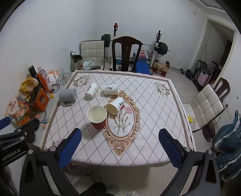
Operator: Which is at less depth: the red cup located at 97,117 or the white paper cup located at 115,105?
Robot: red cup
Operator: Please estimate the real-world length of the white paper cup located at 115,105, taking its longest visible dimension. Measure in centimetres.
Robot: 10.7
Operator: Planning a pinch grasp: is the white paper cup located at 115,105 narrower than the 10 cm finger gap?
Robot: Yep
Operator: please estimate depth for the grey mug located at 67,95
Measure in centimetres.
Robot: 49.7
